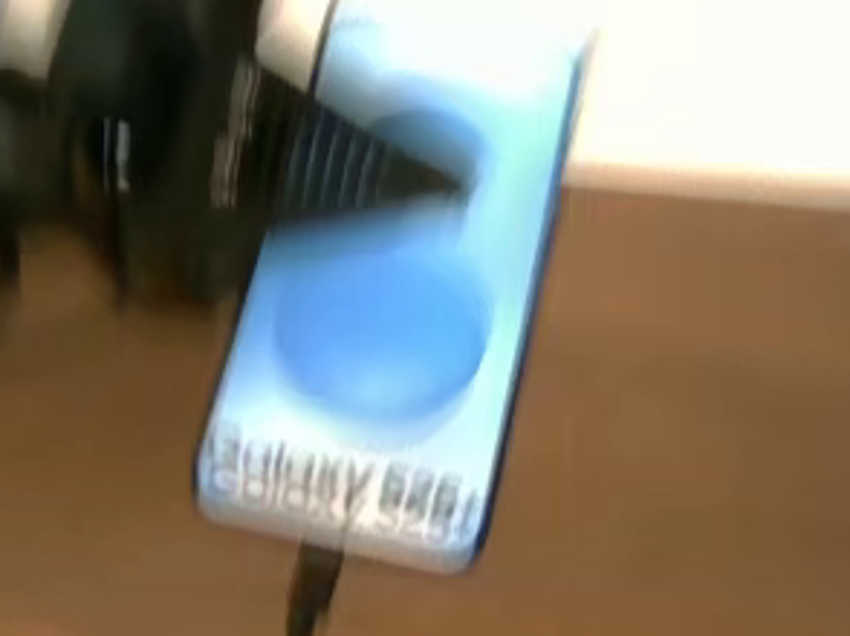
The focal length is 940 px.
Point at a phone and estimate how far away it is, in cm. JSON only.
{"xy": [365, 400], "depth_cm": 22.8}
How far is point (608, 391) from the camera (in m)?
0.536
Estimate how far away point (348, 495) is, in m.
0.227
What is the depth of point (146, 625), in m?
0.504
